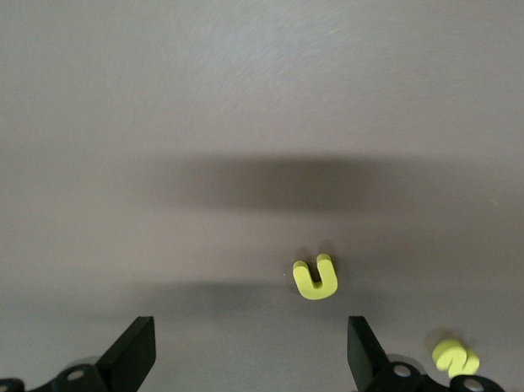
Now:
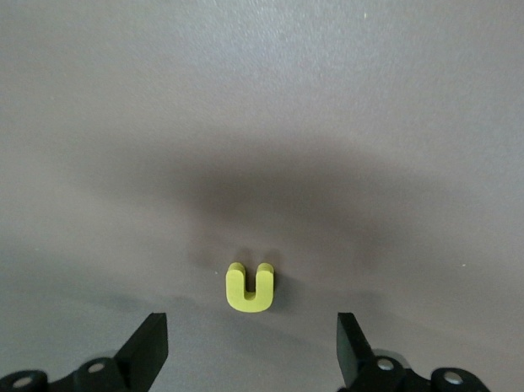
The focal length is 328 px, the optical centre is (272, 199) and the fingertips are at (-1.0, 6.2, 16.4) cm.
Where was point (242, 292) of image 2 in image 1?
[311, 284]
